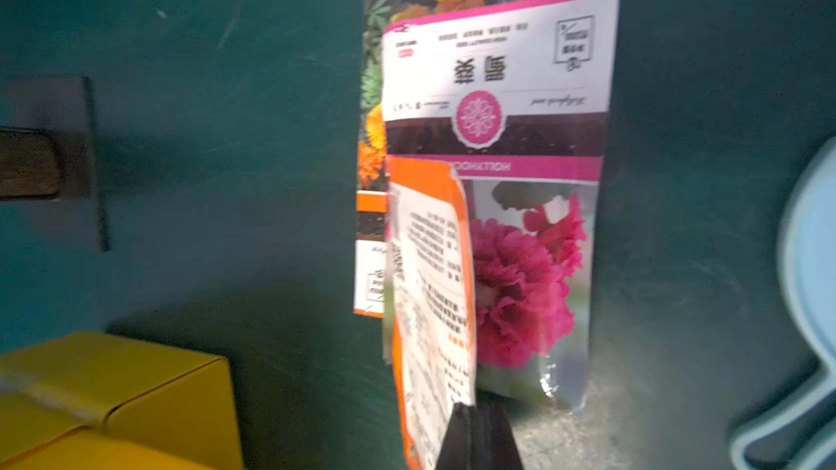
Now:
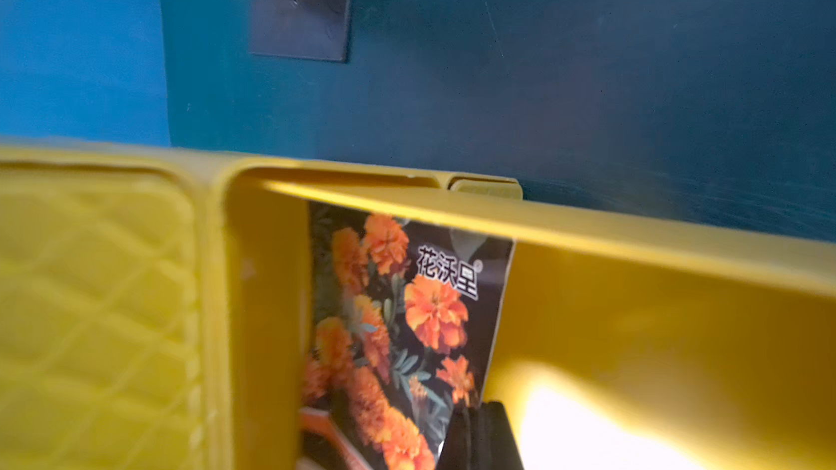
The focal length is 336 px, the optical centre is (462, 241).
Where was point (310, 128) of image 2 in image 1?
[94, 300]
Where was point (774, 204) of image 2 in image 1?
[342, 375]
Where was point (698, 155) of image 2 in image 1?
[307, 345]
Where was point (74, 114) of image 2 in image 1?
out of view
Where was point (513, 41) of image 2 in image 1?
[207, 258]
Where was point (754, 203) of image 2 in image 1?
[334, 374]
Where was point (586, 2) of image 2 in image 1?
[237, 242]
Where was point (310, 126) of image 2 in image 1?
[94, 299]
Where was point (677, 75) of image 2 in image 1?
[287, 296]
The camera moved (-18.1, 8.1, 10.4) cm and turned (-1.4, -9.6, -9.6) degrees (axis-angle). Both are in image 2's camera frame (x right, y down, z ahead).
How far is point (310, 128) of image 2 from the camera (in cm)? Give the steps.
In image 1: (94, 300)
Lens distortion: small
Corrected for the turn = (94, 300) rotated by (1.4, 9.6, 9.6) degrees = (197, 235)
Parallax in x = 197 − 310 = -113 px
Pixels from centre = 197 − 462 = -265 px
Depth = (focal length × move right − pixels from centre × move ahead) / parallax = (336 × (-18.1) − (-265) × 10.4) / (-113) = (-6081.6 − (-2756)) / (-113) = -3325.6 / (-113) = 29.4 cm
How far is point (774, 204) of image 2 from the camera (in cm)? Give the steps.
In image 1: (342, 375)
Lens distortion: small
Corrected for the turn = (342, 375) rotated by (1.4, 9.6, 9.6) degrees = (384, 343)
Parallax in x = 384 − 774 = -390 px
Pixels from centre = 384 − 462 = -78 px
Depth = (focal length × move right − pixels from centre × move ahead) / parallax = (336 × (-18.1) − (-78) × 10.4) / (-390) = (-6081.6 − (-811.2)) / (-390) = -5270.4 / (-390) = 13.5 cm
